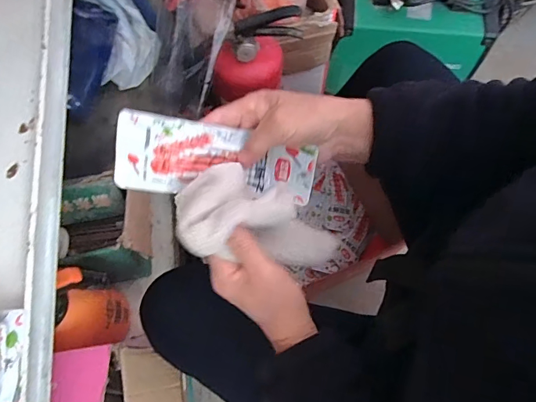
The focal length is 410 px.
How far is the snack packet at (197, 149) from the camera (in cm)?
36.4
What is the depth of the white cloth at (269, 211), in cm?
35.2
